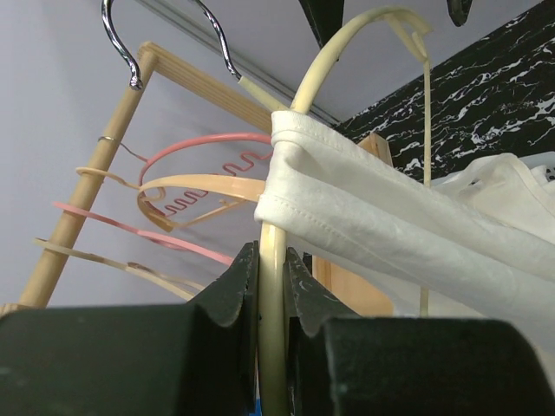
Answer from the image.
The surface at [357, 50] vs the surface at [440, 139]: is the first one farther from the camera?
Yes
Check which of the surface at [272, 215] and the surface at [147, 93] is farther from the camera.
The surface at [147, 93]
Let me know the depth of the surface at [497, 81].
About 64.6 centimeters
